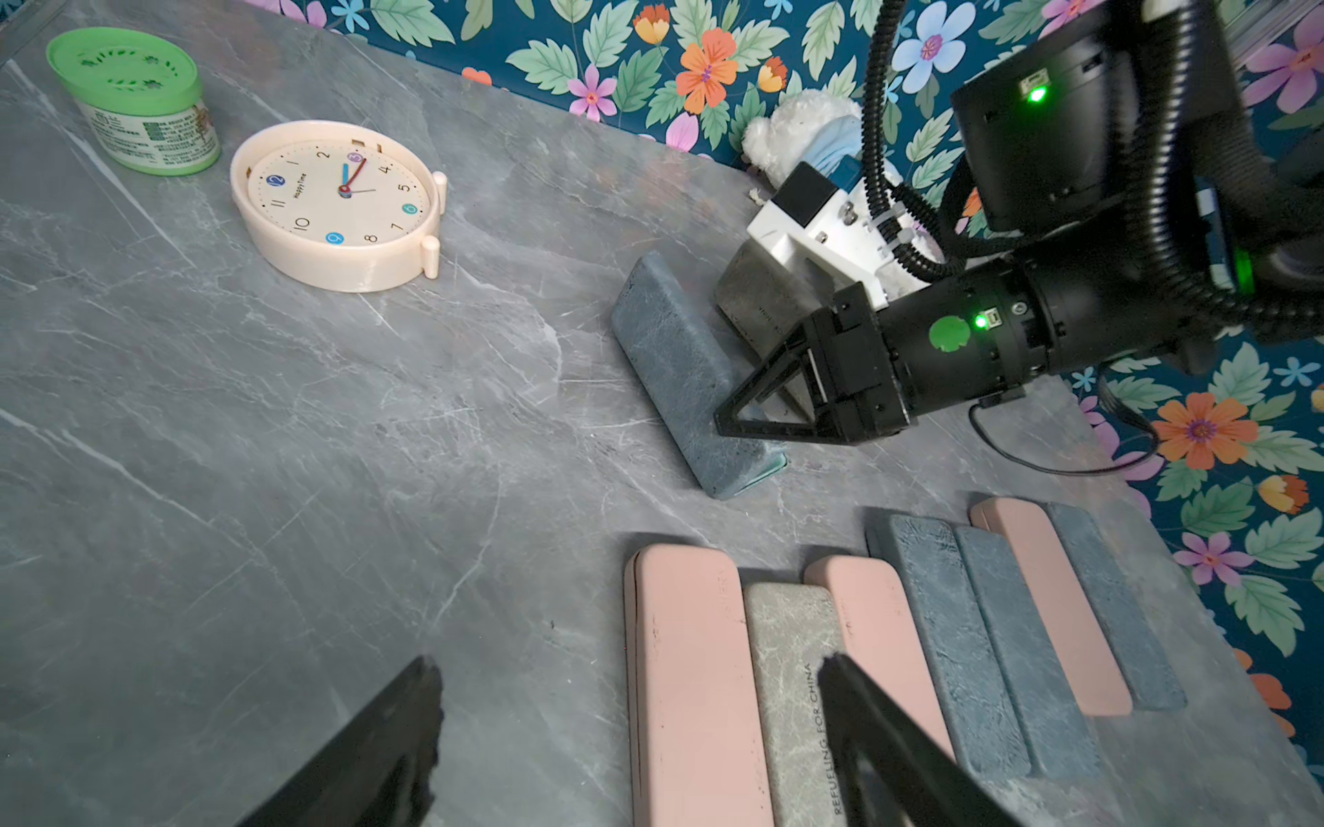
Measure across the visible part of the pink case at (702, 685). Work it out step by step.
Physical size ≈ 7.0 cm
Opposite edges: (629, 690), (753, 683)
Size in pixels = √((753 - 629)² + (690 - 683)²) = 124 px
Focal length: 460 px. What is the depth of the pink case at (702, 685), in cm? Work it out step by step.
Distance from the camera = focal length · physical size / size in pixels = 460 · 7.0 / 124 = 26.0 cm
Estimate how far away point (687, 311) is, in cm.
32.5
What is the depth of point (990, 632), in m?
0.340
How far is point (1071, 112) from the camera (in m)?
0.150
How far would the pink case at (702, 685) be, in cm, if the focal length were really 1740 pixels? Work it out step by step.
Distance from the camera = focal length · physical size / size in pixels = 1740 · 7.0 / 124 = 98.2 cm
